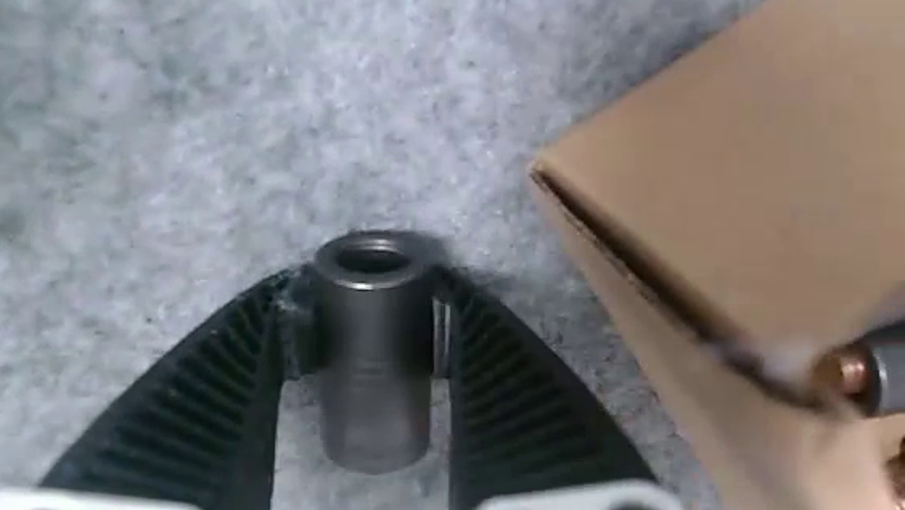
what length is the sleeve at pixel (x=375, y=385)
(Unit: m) 0.038 metres.
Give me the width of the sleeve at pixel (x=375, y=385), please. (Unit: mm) 19 millimetres.
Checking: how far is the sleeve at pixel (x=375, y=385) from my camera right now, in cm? 10.8 centimetres.
